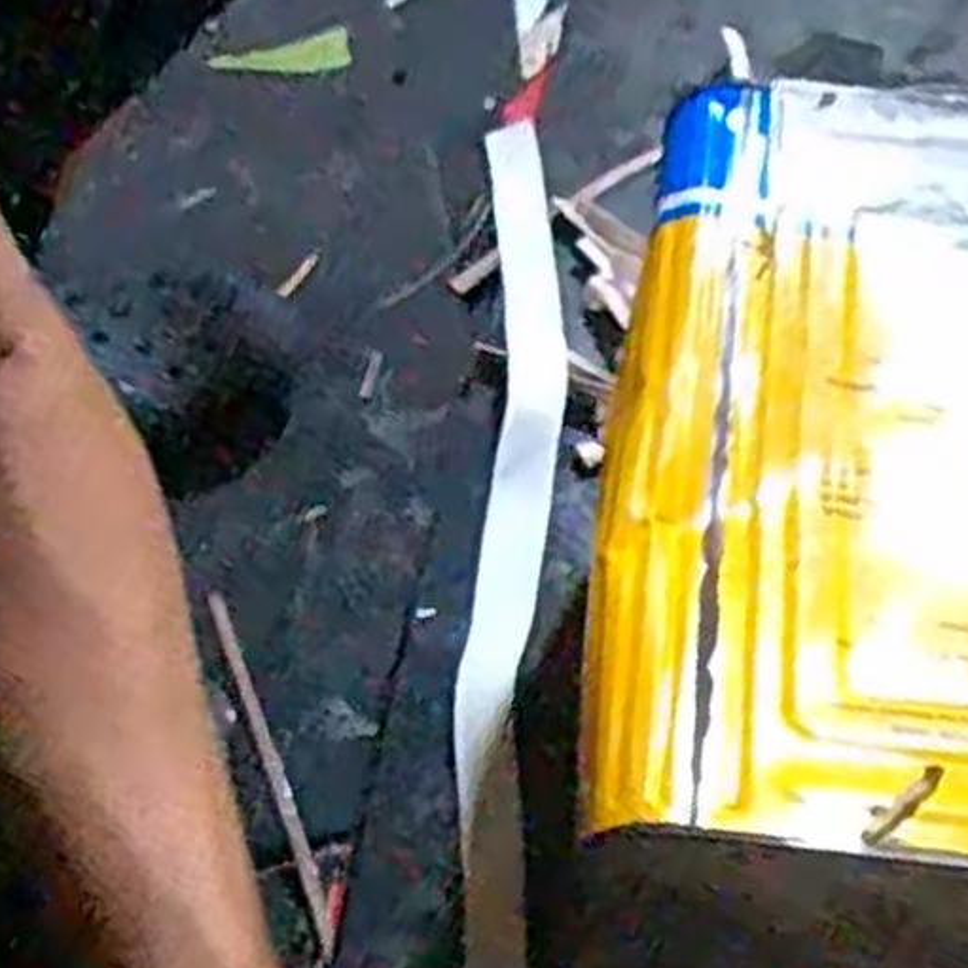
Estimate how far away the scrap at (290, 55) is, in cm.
78.6
